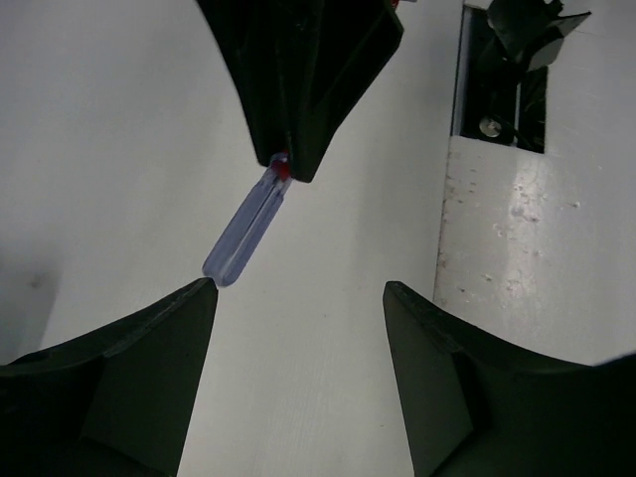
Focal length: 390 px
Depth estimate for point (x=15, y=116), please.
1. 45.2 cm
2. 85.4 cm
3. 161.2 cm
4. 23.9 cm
1
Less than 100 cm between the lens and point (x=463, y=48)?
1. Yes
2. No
1
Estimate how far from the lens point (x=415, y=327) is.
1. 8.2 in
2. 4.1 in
2
